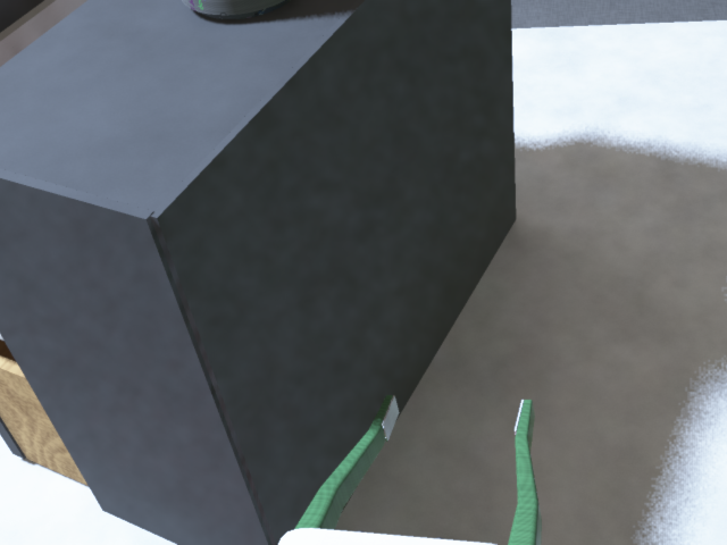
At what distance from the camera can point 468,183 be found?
704mm

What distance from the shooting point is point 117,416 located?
1.778 ft

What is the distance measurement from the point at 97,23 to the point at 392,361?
29.1 centimetres

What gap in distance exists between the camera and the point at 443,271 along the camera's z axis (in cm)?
70.4

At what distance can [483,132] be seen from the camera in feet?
2.31

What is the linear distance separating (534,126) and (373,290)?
0.39 meters

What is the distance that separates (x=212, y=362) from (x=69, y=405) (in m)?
0.16

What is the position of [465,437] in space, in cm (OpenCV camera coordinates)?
(7.2, 11.7, 67.5)

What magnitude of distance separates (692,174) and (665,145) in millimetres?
46

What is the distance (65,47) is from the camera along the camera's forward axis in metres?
0.50

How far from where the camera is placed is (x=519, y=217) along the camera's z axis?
834 millimetres

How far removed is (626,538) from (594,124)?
44.3 cm

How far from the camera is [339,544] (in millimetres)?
385

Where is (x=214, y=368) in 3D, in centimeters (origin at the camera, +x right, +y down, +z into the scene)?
(-7.1, 4.6, 45.6)

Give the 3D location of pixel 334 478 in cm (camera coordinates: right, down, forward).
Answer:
(-1.3, 9.4, 43.8)

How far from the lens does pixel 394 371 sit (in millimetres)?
666

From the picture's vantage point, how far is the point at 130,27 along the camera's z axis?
20.03 inches
